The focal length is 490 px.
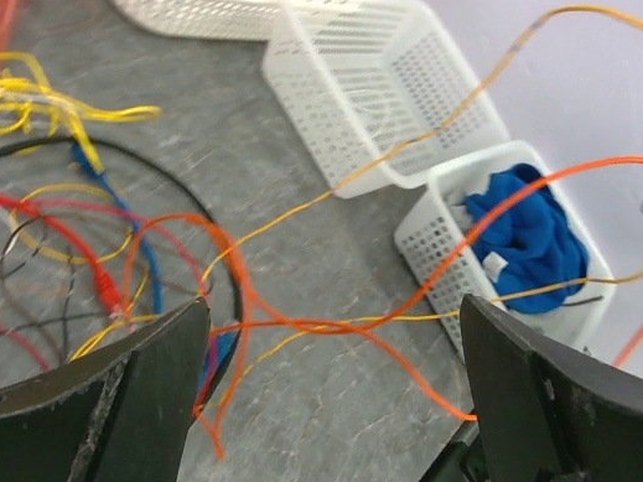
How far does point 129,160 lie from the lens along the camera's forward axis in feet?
1.416

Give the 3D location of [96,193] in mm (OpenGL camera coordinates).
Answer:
(-182, 38, -397)

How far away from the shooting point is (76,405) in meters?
0.075

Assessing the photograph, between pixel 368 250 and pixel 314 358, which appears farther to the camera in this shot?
pixel 368 250

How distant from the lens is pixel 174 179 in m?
0.443

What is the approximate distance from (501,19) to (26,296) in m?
0.727

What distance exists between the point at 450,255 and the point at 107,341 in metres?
0.337

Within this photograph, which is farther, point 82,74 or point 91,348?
point 82,74

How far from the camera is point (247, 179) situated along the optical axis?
505 millimetres

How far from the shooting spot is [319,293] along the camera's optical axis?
0.493 metres

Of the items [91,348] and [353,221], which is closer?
[91,348]

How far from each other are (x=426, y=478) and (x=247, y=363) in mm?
219

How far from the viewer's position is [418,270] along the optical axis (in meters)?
0.574

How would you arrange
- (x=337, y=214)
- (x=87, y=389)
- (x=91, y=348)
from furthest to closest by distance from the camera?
1. (x=337, y=214)
2. (x=91, y=348)
3. (x=87, y=389)

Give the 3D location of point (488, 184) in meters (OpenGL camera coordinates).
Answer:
(0.210, 0.071, -0.602)

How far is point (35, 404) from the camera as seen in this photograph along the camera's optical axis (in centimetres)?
7.1

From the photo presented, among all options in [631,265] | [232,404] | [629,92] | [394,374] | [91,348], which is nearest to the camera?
[91,348]

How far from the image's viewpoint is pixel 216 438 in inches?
14.34

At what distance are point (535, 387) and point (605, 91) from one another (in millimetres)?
727

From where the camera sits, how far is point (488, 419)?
0.385 feet

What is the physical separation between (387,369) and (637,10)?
1.884 feet

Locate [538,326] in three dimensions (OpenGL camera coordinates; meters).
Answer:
(0.268, -0.106, -0.586)

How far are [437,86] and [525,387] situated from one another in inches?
28.60
